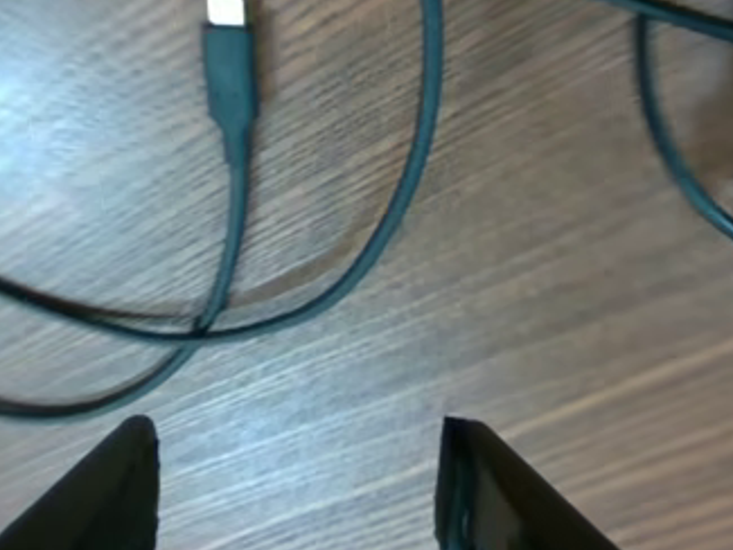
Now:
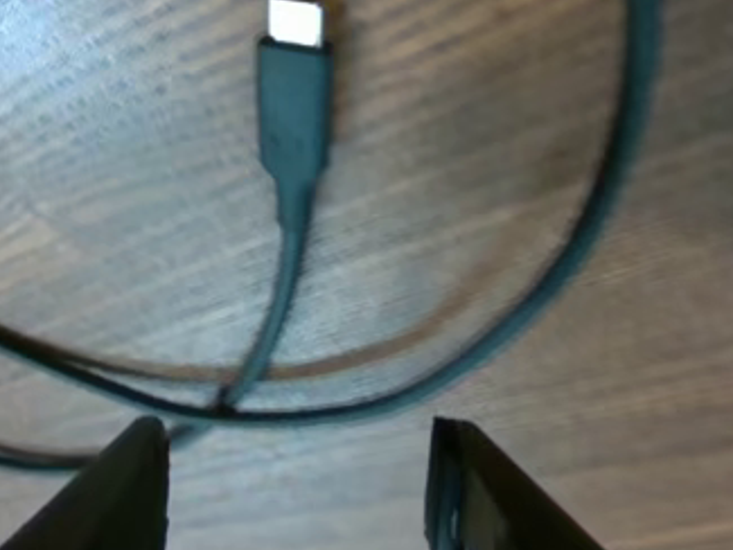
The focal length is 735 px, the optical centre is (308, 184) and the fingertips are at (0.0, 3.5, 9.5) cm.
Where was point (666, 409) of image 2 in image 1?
[532, 291]
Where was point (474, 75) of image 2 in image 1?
[352, 40]
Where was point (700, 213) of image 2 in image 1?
[521, 128]
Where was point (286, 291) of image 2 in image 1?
[237, 223]
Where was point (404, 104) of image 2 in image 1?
[308, 66]
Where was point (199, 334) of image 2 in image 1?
[176, 272]
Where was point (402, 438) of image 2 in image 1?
[339, 344]
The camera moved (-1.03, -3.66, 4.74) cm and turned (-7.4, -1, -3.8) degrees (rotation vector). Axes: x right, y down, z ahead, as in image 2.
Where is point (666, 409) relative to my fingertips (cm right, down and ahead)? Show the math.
Same point in image 1: (532, 291)
Lens distortion: small
Corrected for the turn = (532, 291) rotated by (7.4, 1, 3.8) degrees = (539, 211)
Shift in y = 211 − 409 = -198 px
Pixels from centre = 211 − 184 = 27 px
Depth = (focal length × move down − pixels from centre × move ahead) / shift = (735 × (-3.66) − 27 × 4.74) / (-198) = (-2690.1 − 127.98) / (-198) = -2818.08 / (-198) = 14.2 cm
Right of the camera = (x − centre x) × depth / focal length = (666 − 308) × 14.2 / 735 = 6.9 cm
Down from the camera = (y − centre y) × depth / focal length = (409 − 184) × 14.2 / 735 = 4.3 cm
From the fingertips = (right, down, depth) − fingertips = (6.9, 4.3, 14.2) − (0.0, 3.5, 9.5) = (6.9, 0.8, 4.7) cm
Between the fingers? no
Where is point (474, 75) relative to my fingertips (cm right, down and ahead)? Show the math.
Same point in image 1: (352, 40)
Lens distortion: small
Corrected for the turn = (352, 40) rotated by (7.4, 1, 3.8) degrees = (380, -58)
Shift in y = -58 − 75 = -133 px
Pixels from centre = -58 − 184 = -242 px
Depth = (focal length × move down − pixels from centre × move ahead) / shift = (735 × (-3.66) − (-242) × 4.74) / (-133) = (-2690.1 − (-1147.08)) / (-133) = -1543.02 / (-133) = 11.6 cm
Right of the camera = (x − centre x) × depth / focal length = (474 − 308) × 11.6 / 735 = 2.6 cm
Down from the camera = (y − centre y) × depth / focal length = (75 − 184) × 11.6 / 735 = -1.7 cm
From the fingertips = (right, down, depth) − fingertips = (2.6, -1.7, 11.6) − (0.0, 3.5, 9.5) = (2.6, -5.2, 2.1) cm
Between the fingers? no
